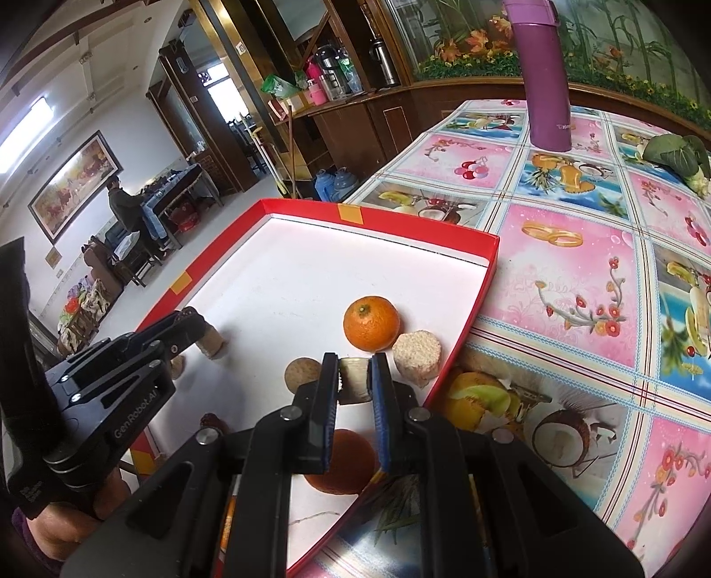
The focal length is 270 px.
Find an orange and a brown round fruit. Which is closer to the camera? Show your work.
Orange: at (371, 319), depth ≈ 14.2 cm
Brown round fruit: at (351, 468), depth ≈ 9.7 cm
Comparison: 9.7 < 14.2
Answer: brown round fruit
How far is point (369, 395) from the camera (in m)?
0.107
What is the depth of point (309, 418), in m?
0.075
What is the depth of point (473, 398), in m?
0.125
